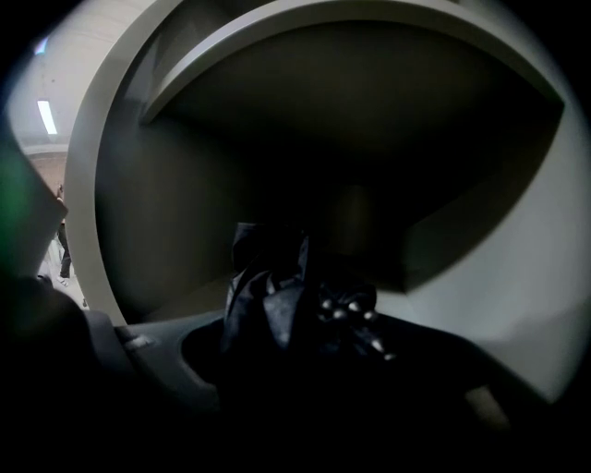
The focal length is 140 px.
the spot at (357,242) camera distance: 33 centimetres
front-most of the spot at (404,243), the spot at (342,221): The spot at (404,243)
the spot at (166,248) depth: 11 centimetres
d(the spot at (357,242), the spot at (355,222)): 5 centimetres
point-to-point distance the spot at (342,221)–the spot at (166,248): 34 centimetres
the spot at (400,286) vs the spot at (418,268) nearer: The spot at (418,268)
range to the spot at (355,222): 33 centimetres
